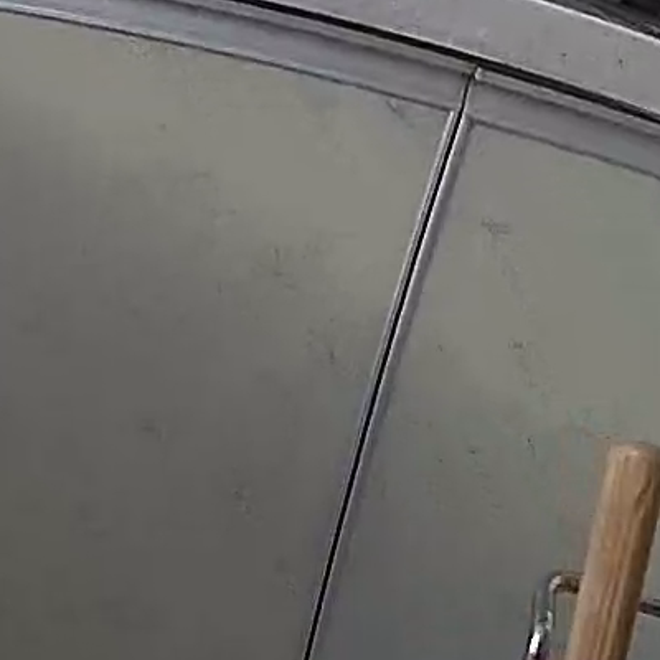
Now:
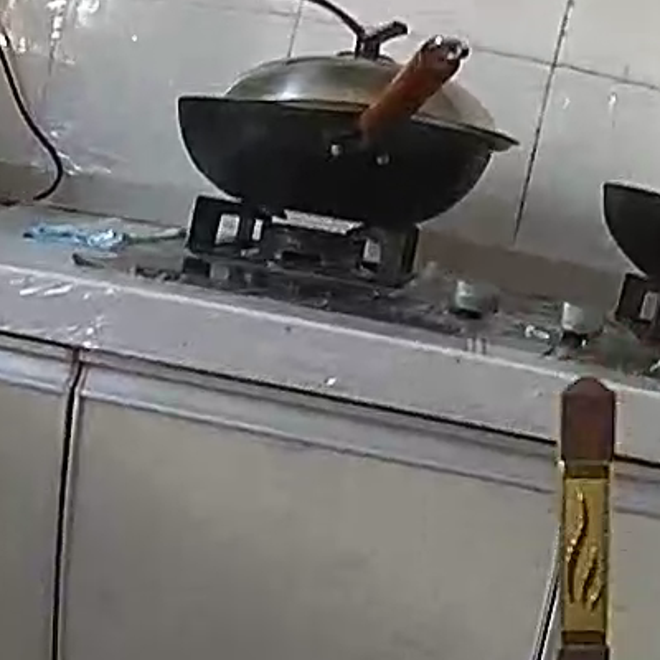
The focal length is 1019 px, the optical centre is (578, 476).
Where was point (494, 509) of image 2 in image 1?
[372, 120]
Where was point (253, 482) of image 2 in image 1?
[109, 87]
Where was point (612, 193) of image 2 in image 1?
out of view
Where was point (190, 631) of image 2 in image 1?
[29, 258]
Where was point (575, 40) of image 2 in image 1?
out of view
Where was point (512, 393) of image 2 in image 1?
out of view
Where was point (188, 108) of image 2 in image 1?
out of view
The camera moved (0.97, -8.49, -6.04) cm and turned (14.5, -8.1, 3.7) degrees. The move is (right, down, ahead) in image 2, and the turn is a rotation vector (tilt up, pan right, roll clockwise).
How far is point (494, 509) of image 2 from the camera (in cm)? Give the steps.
In image 1: (372, 120)
Lens distortion: too large to triangulate
Estimated depth ≈ 75.3 cm
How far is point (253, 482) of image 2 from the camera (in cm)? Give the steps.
In image 1: (109, 87)
Lens distortion: too large to triangulate
Estimated depth ≈ 73.1 cm
